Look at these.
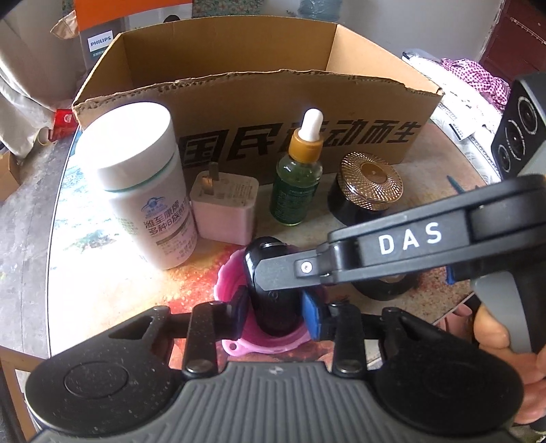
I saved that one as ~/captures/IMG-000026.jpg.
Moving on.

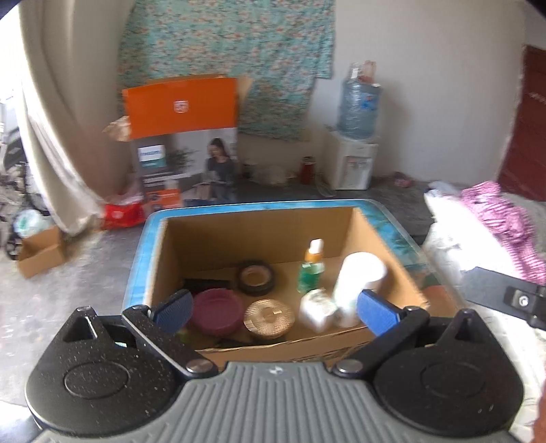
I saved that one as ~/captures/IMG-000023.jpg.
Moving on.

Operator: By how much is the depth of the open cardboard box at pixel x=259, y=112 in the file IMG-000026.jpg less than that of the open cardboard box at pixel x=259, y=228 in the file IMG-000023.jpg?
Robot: 9.9 inches
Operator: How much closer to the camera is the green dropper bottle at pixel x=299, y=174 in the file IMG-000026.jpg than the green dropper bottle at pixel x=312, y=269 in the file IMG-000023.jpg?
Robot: 8.4 inches
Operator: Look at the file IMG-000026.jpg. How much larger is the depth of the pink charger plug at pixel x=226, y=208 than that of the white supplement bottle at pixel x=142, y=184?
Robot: ~2.1 inches
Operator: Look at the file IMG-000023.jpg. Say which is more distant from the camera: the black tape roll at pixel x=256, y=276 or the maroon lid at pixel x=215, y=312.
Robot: the black tape roll
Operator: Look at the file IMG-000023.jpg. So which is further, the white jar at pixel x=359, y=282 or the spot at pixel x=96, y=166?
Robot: the spot at pixel x=96, y=166
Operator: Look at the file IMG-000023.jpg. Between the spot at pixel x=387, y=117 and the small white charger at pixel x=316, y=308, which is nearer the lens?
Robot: the small white charger at pixel x=316, y=308
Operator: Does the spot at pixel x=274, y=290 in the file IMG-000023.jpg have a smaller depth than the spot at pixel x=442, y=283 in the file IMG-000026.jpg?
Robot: no
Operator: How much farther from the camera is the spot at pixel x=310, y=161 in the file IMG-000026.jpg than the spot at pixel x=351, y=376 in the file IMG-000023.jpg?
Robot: 4.2 inches
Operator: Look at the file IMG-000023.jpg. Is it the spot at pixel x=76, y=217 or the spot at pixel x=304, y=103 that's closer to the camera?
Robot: the spot at pixel x=76, y=217
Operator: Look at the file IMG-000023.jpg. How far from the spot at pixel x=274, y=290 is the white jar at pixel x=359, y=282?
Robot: ~6.3 inches
